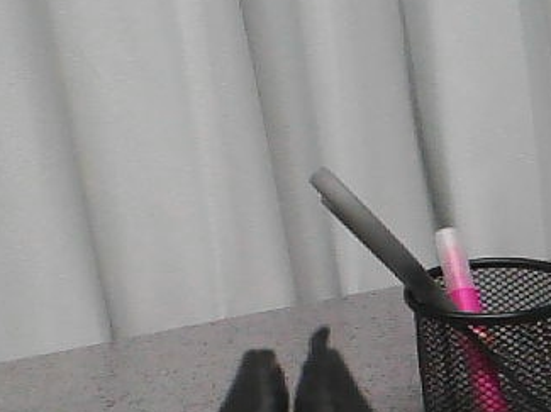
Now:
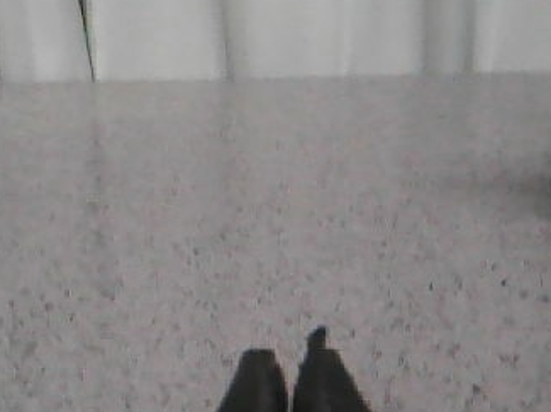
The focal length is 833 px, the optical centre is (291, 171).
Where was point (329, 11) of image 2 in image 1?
[200, 261]
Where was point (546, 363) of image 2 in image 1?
out of view
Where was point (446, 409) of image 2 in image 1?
out of view
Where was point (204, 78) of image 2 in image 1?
[89, 342]
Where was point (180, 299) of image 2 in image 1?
out of view
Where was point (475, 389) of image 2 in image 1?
out of view
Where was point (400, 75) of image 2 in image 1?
[276, 308]
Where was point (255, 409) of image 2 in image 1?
on the gripper
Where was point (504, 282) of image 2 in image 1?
out of view
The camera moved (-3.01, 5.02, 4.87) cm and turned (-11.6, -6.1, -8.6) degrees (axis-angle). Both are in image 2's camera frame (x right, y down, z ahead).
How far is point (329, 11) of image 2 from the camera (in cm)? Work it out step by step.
Same point in image 1: (200, 261)
Lens distortion: small
Corrected for the turn = (200, 261) rotated by (11.6, 6.1, 8.6) degrees = (289, 84)
Disparity in y = 84 - 11 = 73 px
Pixels from centre = 84 - 171 = -87 px
Depth = (focal length * move down - pixels from centre * move ahead) / disparity = (833 * 5.02 - (-87) * 4.87) / 73 = (4181.66 - (-423.69)) / 73 = 4605.35 / 73 = 63.1 cm
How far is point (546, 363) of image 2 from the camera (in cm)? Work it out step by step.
Same point in image 1: out of view, so can't triangulate
Depth by eye ≈ 30.1 cm
